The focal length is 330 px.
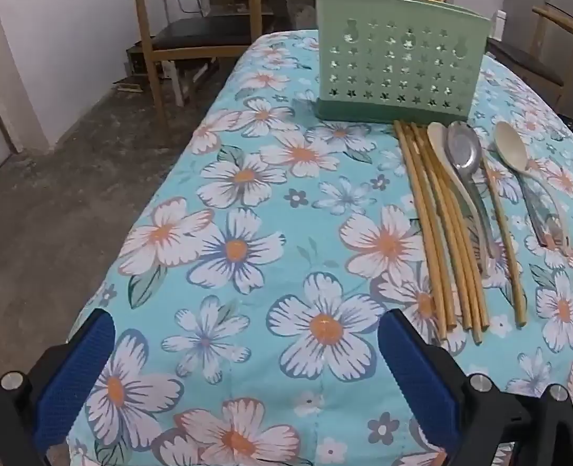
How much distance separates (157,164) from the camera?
3.484 ft

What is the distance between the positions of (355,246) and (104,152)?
1.237 meters

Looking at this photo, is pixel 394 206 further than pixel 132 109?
No

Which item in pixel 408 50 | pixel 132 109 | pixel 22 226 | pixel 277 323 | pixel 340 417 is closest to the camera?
pixel 340 417

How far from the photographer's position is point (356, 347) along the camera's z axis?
0.169m

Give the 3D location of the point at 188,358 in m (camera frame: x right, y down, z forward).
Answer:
(-0.052, 0.069, 0.161)

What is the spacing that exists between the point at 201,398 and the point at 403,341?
11.6 centimetres

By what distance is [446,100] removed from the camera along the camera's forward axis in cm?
30.5

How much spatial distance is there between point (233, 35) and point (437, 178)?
0.834 m

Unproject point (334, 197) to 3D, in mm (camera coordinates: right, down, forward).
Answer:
(37, -27, 244)

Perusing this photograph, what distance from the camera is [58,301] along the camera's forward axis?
693mm

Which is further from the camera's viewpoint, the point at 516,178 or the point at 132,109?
the point at 132,109

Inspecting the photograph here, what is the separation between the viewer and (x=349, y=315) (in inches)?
7.18

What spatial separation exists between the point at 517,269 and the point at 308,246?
0.533ft

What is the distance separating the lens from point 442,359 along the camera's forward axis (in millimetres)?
80

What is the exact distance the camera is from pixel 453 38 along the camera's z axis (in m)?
0.252

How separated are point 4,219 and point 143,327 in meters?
1.197

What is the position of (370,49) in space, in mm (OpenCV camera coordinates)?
(89, -180, 278)

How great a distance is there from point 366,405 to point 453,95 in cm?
31.4

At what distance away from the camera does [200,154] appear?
27.9 cm

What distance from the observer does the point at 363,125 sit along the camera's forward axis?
1.045 ft

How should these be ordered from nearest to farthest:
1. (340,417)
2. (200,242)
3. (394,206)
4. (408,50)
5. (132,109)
(340,417) → (200,242) → (394,206) → (408,50) → (132,109)

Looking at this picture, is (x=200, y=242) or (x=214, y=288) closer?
(x=214, y=288)
